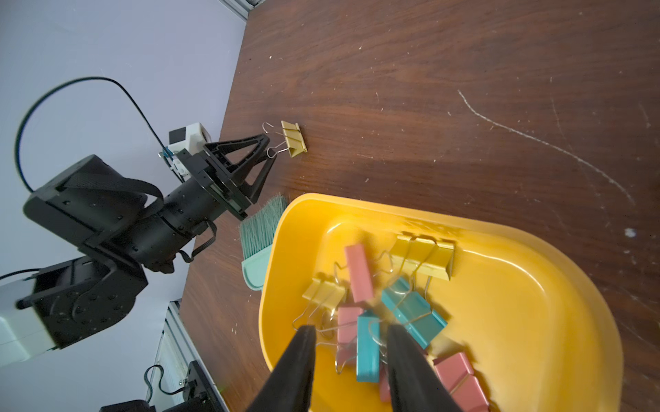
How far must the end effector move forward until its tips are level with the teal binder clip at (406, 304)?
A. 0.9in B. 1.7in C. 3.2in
C
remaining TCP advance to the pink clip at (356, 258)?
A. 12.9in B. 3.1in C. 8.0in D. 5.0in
D
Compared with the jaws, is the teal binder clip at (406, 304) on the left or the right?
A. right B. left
A
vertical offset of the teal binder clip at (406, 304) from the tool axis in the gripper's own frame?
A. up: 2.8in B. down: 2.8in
B
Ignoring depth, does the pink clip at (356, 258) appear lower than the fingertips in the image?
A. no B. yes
A
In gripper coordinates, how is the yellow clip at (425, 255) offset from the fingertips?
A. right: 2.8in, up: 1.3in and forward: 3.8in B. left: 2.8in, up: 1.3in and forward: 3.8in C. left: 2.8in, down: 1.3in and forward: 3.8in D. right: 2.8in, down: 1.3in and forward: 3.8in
D
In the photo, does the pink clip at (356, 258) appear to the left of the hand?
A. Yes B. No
B
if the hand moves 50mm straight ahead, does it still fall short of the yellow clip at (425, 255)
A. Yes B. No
A
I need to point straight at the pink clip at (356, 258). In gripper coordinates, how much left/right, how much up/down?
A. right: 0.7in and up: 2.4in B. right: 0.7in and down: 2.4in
B
